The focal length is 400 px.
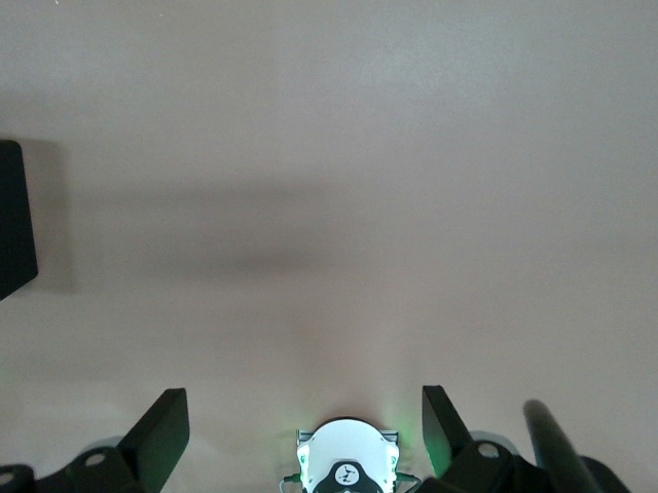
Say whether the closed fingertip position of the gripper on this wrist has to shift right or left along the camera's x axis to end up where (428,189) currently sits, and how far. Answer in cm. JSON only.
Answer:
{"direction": "right", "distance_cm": 15.6}

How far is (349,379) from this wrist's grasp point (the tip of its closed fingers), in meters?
0.575

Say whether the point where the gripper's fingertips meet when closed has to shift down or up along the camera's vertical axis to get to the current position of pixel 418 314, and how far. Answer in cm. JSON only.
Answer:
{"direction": "down", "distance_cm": 5.2}

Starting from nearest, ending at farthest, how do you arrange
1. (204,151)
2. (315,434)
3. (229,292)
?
1. (204,151)
2. (229,292)
3. (315,434)

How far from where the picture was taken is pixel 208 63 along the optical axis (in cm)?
55.7

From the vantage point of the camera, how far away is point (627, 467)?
0.745 m

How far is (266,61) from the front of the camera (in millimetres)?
553

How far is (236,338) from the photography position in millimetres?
692

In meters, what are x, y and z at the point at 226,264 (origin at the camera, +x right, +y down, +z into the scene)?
(-0.171, 0.027, 0.650)

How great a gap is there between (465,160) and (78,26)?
579mm

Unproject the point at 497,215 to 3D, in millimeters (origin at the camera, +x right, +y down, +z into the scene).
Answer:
(254, -51, 608)

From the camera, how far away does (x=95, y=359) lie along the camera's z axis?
0.719 metres

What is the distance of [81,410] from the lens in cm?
75.5

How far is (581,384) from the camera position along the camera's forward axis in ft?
2.276

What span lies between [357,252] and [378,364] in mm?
211

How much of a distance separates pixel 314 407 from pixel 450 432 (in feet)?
2.174

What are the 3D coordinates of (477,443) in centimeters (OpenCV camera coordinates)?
(4.0, 5.3, 10.8)

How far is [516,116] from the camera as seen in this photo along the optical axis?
56.3 centimetres

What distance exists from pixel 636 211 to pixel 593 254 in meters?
0.086

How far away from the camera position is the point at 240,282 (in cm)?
66.0

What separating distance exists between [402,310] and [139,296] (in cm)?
44.6

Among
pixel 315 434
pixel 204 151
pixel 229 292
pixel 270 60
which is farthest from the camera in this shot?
pixel 315 434

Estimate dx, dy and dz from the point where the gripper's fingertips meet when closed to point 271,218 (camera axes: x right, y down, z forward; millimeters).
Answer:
(-82, -106, 460)

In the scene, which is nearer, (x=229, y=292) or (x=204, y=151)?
(x=204, y=151)

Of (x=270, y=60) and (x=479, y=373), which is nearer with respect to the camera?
(x=270, y=60)

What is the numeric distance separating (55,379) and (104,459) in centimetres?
80.4
